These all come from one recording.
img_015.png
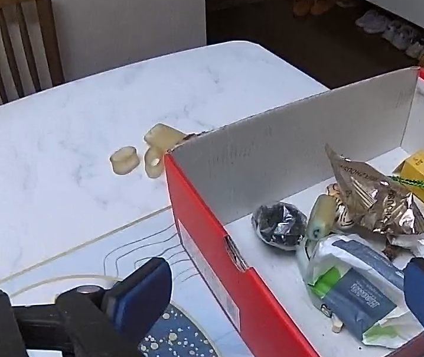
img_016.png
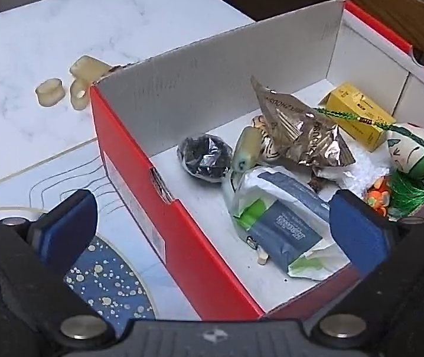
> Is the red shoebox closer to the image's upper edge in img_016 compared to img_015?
Yes
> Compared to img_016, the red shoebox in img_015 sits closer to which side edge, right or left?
Right
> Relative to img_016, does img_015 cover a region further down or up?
Up
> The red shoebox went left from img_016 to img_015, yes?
No
